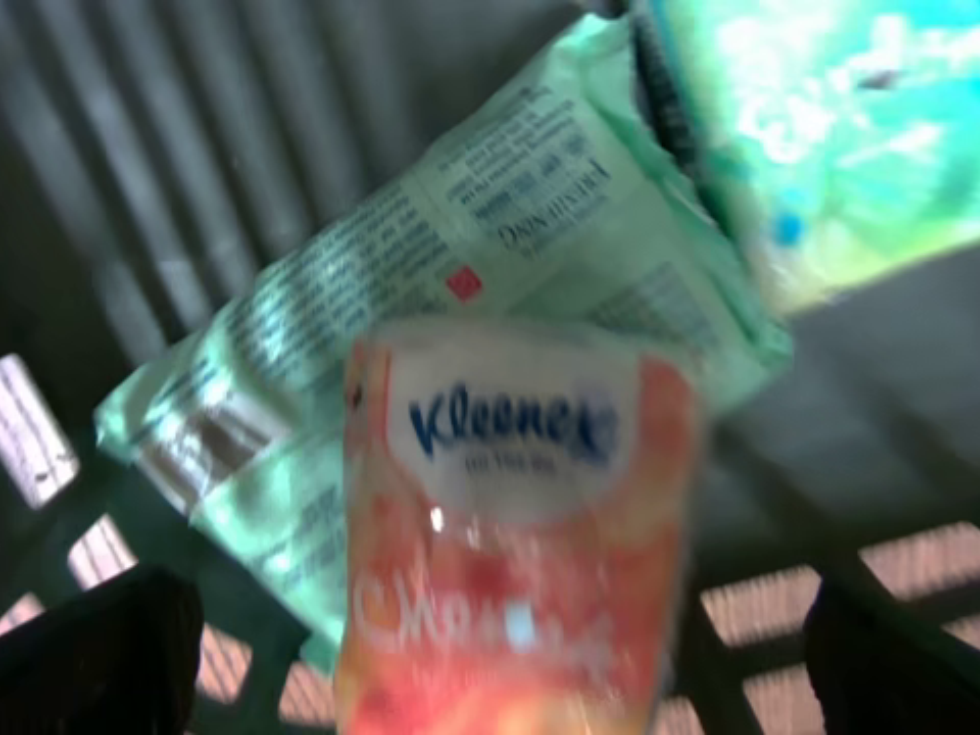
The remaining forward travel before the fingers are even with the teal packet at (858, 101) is 4.0 cm.
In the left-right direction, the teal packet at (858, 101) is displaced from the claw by 5.7 cm right.
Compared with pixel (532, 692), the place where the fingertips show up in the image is higher.
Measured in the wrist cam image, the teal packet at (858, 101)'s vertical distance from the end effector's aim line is 6.5 cm up.
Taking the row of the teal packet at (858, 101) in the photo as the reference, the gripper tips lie below it.
